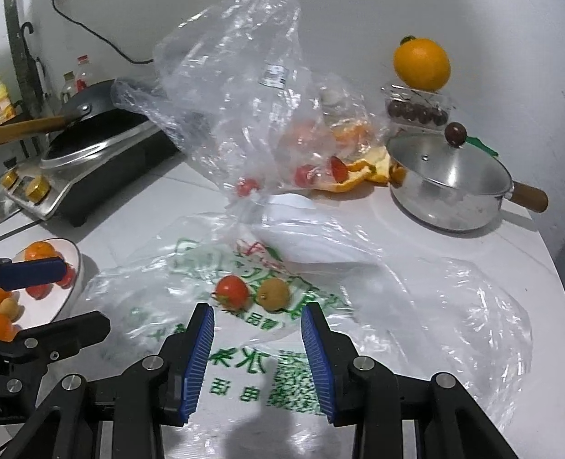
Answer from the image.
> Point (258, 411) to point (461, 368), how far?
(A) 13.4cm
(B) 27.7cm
(A) 13.4cm
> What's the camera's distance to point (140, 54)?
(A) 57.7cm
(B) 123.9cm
(A) 57.7cm
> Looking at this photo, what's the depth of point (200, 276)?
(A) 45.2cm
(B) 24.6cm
(B) 24.6cm
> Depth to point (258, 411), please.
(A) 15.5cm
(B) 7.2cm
(A) 15.5cm
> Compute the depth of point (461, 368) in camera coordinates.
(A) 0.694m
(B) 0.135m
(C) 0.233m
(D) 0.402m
(B) 0.135m
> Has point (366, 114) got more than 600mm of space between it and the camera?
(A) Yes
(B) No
(B) No
